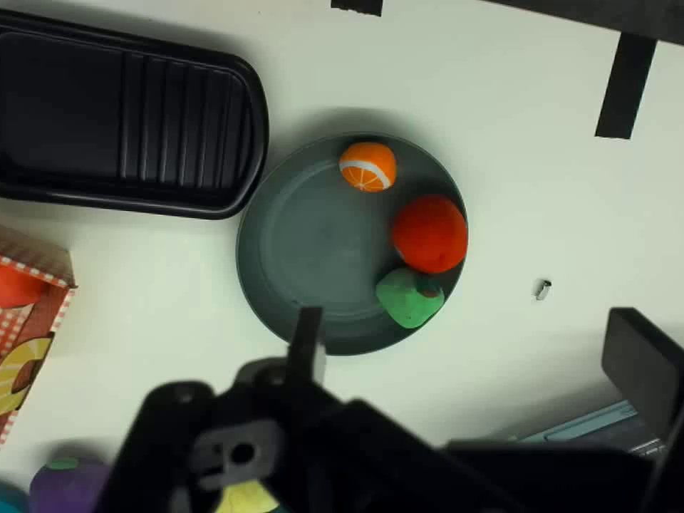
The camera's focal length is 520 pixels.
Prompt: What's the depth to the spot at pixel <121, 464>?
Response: 9.0 cm.

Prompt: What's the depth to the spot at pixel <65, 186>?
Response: 48.0 cm.

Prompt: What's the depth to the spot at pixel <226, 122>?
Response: 50.1 cm.

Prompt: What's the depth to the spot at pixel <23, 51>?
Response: 44.5 cm.

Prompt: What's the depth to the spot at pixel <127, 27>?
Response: 45.9 cm.

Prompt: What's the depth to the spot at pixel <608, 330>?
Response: 15.6 cm.

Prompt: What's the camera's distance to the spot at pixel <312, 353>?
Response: 12.8 cm.

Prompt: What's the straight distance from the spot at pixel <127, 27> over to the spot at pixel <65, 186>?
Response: 15.0 cm.

